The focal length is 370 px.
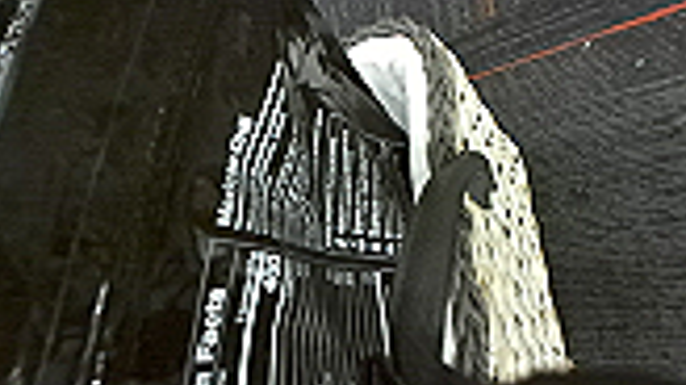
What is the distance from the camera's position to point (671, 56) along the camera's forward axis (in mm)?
251

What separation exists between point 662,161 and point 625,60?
0.251 feet

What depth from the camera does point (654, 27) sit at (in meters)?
0.258

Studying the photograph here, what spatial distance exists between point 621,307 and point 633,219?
59 millimetres

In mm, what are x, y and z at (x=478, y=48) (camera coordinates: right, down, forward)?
(120, -128, 327)

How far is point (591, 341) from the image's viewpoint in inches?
9.92

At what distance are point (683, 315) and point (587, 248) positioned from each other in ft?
0.201

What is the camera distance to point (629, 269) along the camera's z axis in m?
0.246

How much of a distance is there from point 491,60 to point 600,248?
173 mm

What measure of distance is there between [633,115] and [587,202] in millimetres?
67

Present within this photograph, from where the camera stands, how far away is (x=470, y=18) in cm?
33.7

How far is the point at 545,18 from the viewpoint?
299 mm

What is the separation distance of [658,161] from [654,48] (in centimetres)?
8.0

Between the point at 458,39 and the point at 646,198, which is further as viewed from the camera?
the point at 458,39

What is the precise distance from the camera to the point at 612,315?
0.813ft

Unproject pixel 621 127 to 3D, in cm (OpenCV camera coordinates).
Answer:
(19.5, -4.5, 26.0)

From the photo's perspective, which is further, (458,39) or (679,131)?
(458,39)

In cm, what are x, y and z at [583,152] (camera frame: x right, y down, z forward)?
(17.6, -2.9, 27.1)

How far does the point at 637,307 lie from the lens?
24.1cm

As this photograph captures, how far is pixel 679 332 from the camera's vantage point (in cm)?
22.8
